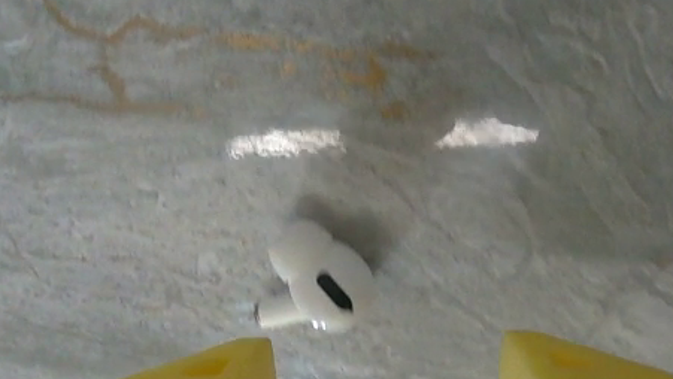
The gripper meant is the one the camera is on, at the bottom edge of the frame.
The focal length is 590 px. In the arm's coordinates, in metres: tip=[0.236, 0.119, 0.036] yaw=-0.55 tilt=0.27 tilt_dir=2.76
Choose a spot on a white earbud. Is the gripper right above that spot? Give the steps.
White earbud: at (314, 282)
Going straight down, the gripper lands at: (420, 264)
Error right in the picture ≈ -0.019 m
Error up in the picture ≈ 0.002 m
Picture right, in the arm's axes = (cos(yaw), sin(yaw)) = (cos(-0.55), sin(-0.55)) = (0.853, -0.523)
Picture up, in the arm's axes = (-sin(yaw), cos(yaw)) = (0.523, 0.853)
Move = error right * picture right + error up * picture up = -0.019 * (0.853, -0.523) + 0.002 * (0.523, 0.853) = (-0.015, 0.012) m
Goal = tip + move = (0.236, 0.119) + (-0.015, 0.012) = (0.221, 0.131) m
Length of the move = sqrt((-0.015)^2 + 0.012^2) = 0.019 m
Lined up (within 0.02 m)? 0.019 < 0.02, so yes
